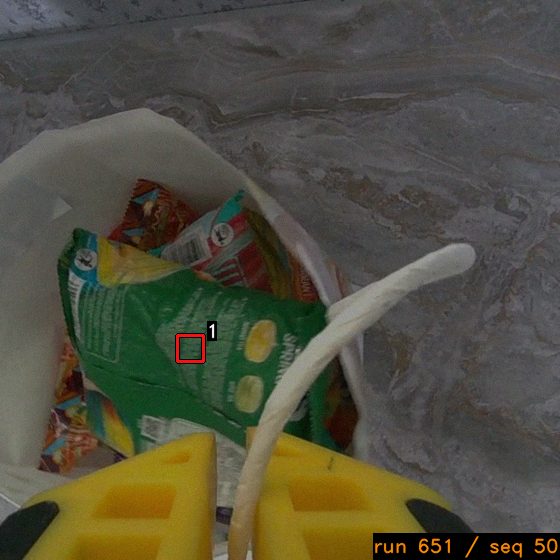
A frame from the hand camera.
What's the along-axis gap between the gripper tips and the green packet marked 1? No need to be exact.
10 centimetres
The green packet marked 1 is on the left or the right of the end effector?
left
